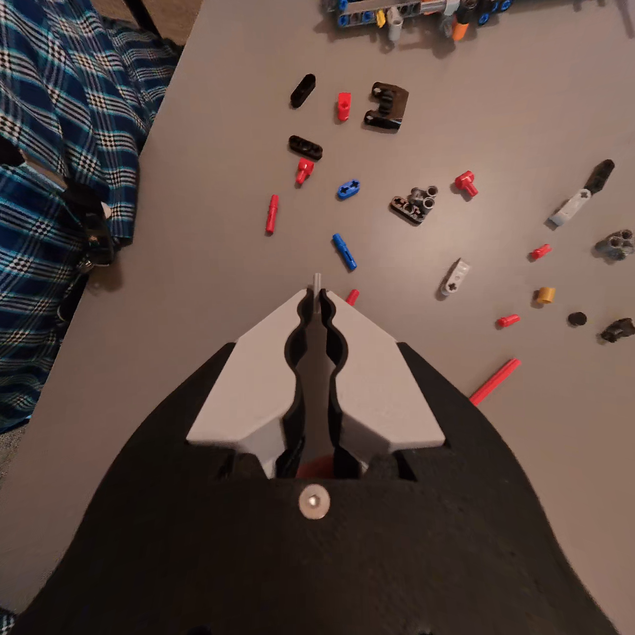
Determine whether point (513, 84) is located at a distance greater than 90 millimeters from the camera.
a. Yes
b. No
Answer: a
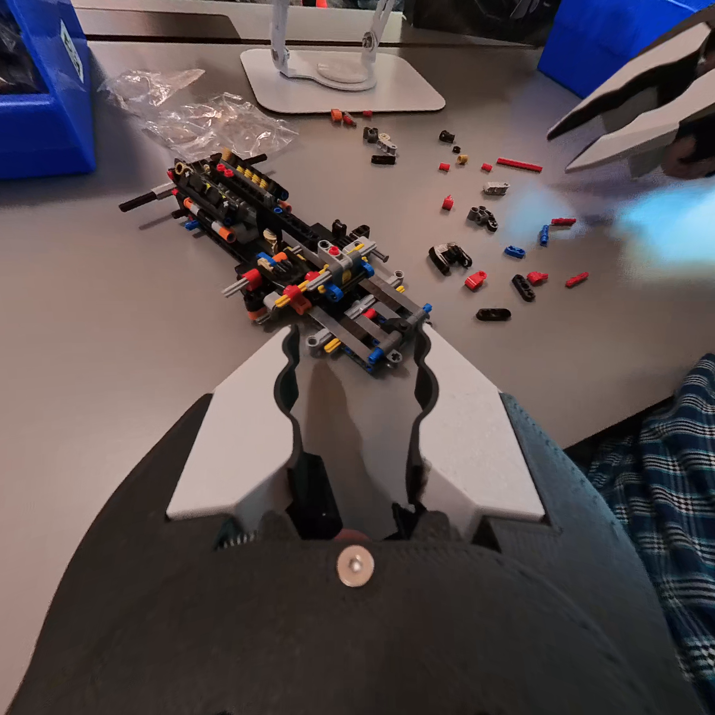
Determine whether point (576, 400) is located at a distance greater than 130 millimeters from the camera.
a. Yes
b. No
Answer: a
